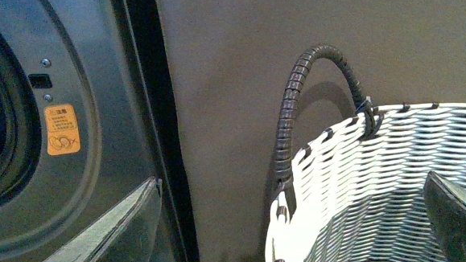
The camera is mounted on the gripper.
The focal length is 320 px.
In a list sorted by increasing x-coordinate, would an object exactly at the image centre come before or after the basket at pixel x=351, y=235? before
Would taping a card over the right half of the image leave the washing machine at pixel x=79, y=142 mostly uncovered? yes
